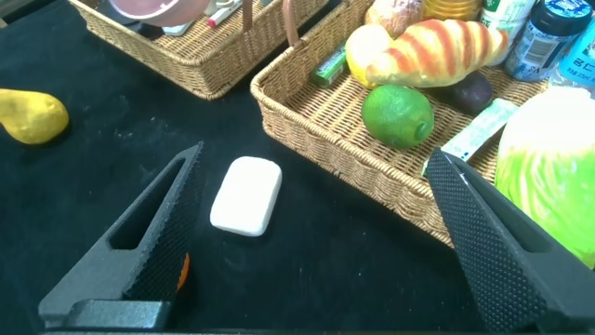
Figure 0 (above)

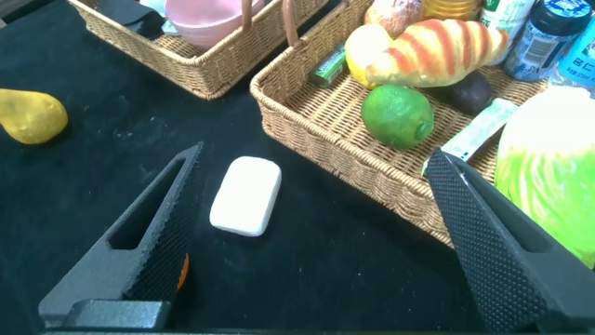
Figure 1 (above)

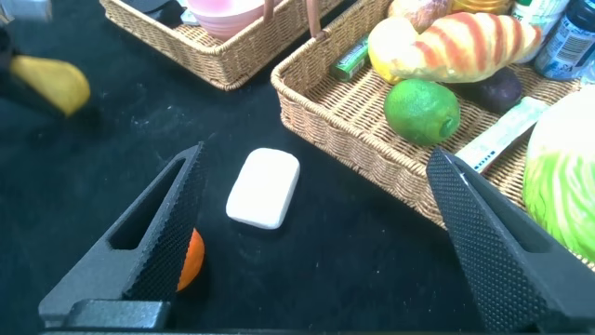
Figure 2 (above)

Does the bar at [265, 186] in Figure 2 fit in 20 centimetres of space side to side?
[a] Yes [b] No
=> [a]
